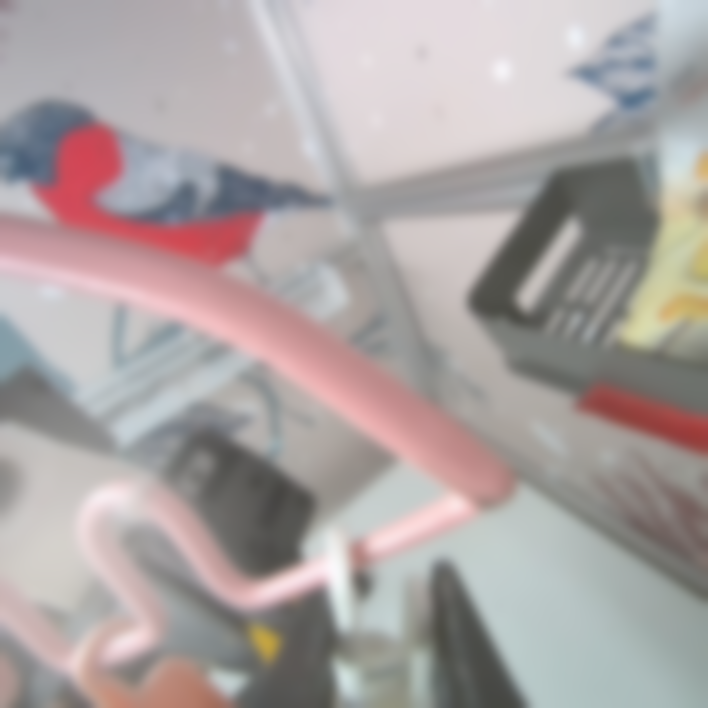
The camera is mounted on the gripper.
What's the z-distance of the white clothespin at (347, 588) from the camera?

7.3 cm

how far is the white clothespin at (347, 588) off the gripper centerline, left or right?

0.7 cm to the left

